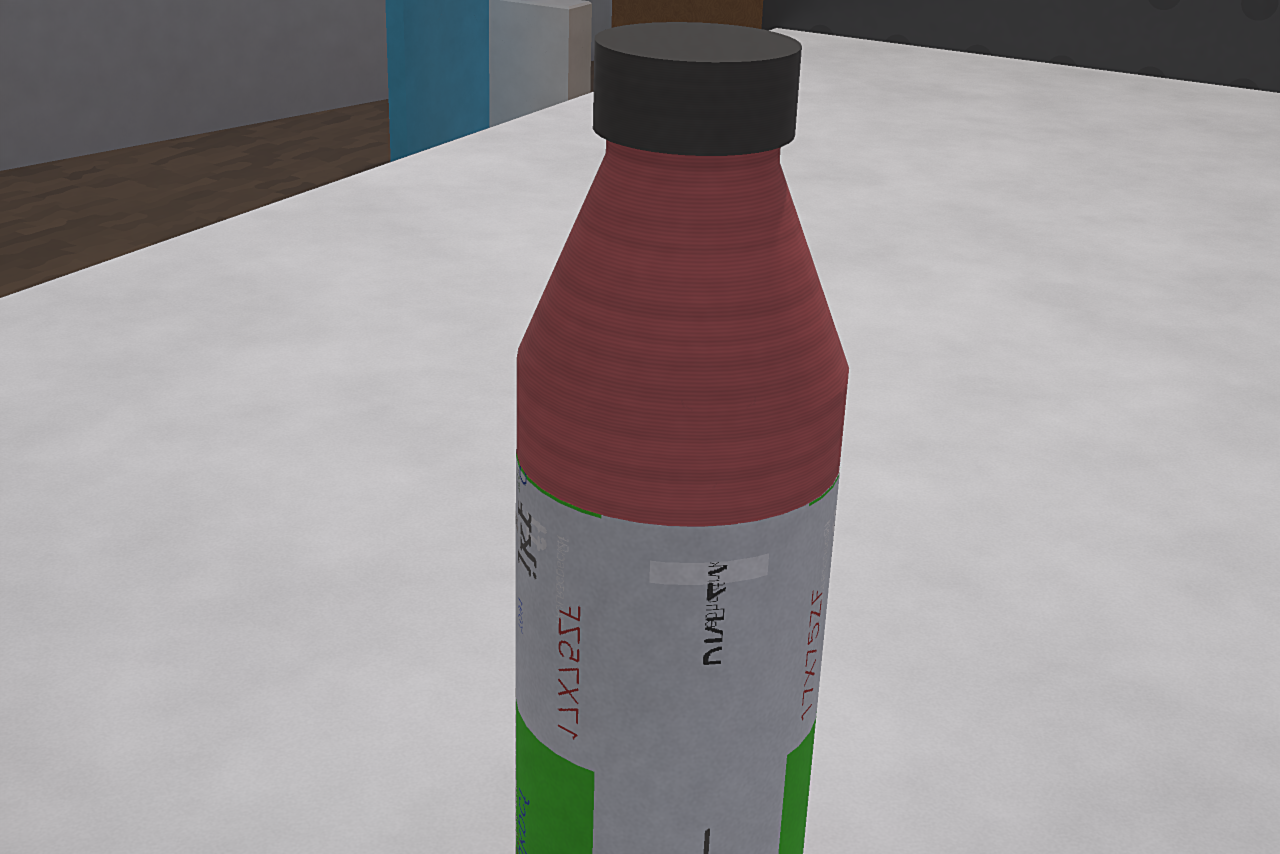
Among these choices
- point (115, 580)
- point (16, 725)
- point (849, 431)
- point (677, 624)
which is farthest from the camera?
point (849, 431)

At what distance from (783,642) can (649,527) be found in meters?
0.032

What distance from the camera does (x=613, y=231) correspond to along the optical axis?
22.6cm

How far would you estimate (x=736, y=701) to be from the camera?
0.803ft

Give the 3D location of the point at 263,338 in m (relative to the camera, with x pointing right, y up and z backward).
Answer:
(-0.133, 0.031, -0.553)

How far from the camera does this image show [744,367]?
0.735ft

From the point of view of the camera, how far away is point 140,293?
0.590 meters

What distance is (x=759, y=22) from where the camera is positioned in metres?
2.625

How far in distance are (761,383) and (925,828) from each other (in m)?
0.136

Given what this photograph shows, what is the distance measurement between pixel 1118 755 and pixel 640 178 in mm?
193

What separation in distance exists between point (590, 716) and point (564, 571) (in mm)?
25

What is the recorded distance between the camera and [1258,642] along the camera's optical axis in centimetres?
39.0

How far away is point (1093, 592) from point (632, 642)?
20.9 cm

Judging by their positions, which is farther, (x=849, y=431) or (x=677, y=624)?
(x=849, y=431)

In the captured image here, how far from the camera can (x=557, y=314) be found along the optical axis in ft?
0.765

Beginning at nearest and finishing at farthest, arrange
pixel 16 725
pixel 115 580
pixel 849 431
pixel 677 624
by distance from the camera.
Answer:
pixel 677 624 < pixel 16 725 < pixel 115 580 < pixel 849 431

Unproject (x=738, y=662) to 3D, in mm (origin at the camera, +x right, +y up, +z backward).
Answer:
(15, -36, -242)

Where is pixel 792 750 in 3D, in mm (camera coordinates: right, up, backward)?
(25, -53, -258)

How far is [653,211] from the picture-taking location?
223 mm

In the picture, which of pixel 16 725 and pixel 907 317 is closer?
pixel 16 725

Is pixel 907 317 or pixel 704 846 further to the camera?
pixel 907 317

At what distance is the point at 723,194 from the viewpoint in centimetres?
22.2

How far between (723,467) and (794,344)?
21mm
